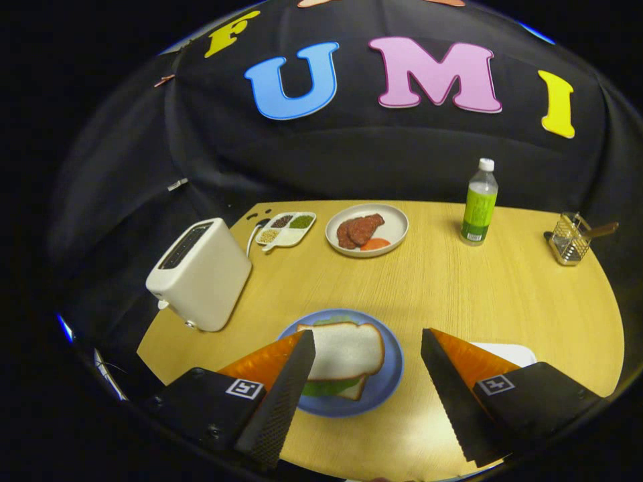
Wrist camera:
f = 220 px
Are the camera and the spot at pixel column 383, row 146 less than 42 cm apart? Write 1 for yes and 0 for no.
0
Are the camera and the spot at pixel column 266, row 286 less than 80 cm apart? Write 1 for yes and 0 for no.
1
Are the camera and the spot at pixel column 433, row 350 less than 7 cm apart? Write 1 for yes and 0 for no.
0
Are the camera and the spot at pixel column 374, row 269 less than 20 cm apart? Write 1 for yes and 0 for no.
0
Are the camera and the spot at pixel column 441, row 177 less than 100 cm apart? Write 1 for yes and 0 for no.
1
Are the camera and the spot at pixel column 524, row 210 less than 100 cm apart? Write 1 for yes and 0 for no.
1
